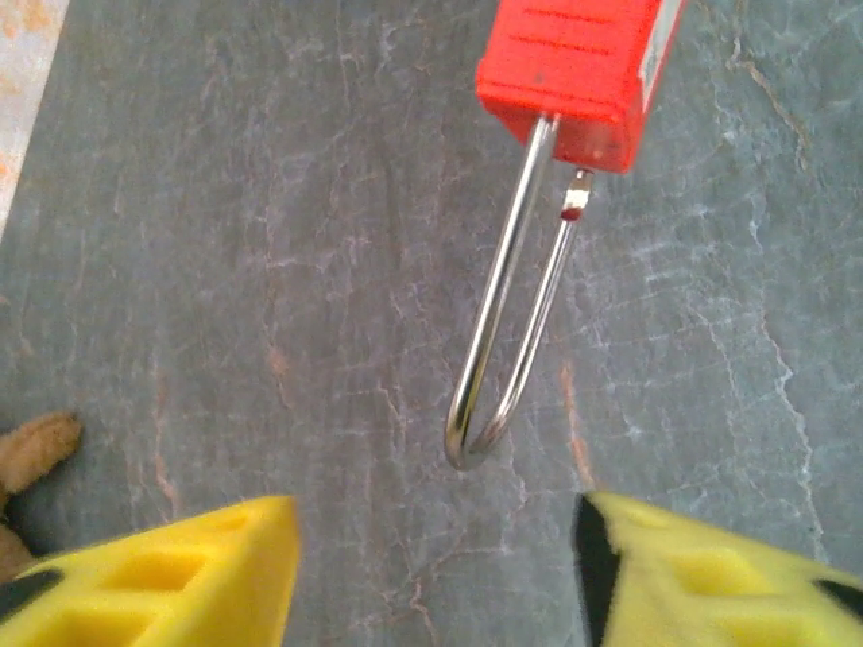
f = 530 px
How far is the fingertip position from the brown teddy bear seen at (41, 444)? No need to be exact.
374mm
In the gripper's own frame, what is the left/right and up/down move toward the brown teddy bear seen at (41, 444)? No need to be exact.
left 265mm / down 156mm
